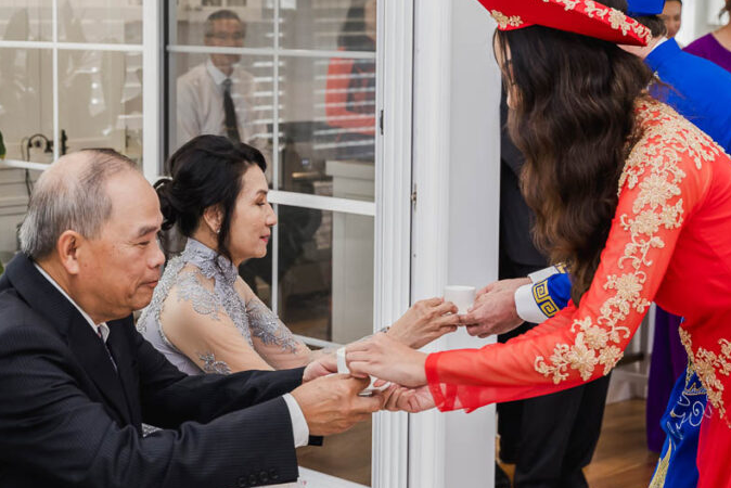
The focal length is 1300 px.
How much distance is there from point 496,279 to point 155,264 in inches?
72.2

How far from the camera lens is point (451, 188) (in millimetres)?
3387

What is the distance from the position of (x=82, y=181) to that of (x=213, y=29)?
239 centimetres

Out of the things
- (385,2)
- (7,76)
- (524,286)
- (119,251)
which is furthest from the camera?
(7,76)

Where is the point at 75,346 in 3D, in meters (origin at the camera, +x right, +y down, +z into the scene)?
(-0.40, 0.14, 1.82)

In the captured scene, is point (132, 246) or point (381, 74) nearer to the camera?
point (132, 246)

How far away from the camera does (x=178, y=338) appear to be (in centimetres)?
258

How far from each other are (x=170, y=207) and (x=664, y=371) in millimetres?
2084

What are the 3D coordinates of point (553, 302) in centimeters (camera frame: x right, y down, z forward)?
(34, 11, 237)

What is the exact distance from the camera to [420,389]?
206 cm

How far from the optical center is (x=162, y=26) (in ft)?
14.0

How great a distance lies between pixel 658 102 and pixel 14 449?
1.06 metres

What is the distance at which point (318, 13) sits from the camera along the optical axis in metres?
3.76

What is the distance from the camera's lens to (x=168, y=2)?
168 inches

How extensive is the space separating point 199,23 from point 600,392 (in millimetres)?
1715

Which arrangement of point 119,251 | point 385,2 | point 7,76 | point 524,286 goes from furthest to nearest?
point 7,76 → point 385,2 → point 524,286 → point 119,251

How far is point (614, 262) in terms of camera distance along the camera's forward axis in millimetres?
1799

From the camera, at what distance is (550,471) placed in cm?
370

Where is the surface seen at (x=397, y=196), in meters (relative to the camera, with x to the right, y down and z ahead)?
(0.08, -0.12, 3.40)

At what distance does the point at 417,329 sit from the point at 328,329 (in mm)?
1404

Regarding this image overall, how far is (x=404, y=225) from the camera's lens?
11.1 ft

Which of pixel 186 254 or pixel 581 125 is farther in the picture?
pixel 186 254

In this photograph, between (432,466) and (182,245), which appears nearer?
(182,245)
